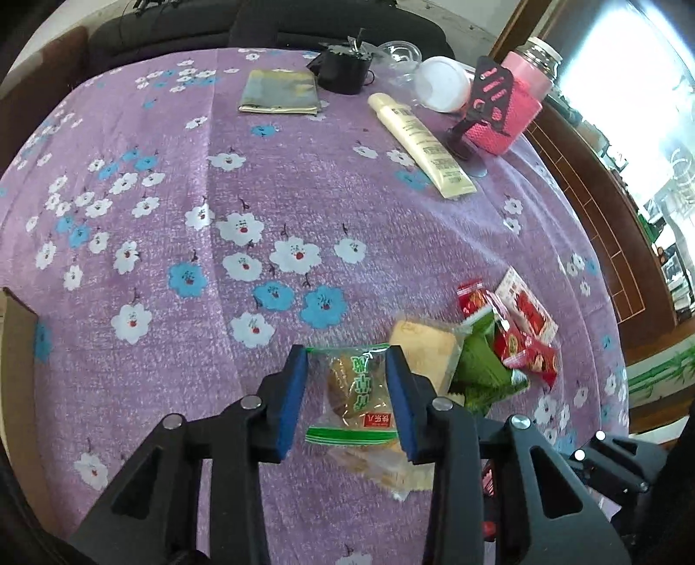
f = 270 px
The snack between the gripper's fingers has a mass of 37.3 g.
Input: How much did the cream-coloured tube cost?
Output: I can't tell the tube's price from the photo.
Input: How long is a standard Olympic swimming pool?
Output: 50 metres
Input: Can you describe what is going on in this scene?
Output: A black gripper with blue inner pads is reaching toward a small wrapped snack on a table covered with a flowered cloth. More wrapped snacks lie beside it, and a tube, a dark pot and a pink container sit toward the far side of the table.
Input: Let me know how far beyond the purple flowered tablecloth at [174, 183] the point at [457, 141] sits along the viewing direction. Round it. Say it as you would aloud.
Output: Twelve centimetres.
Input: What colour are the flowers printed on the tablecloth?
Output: White and blue
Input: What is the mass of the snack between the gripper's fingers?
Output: 37.3 g
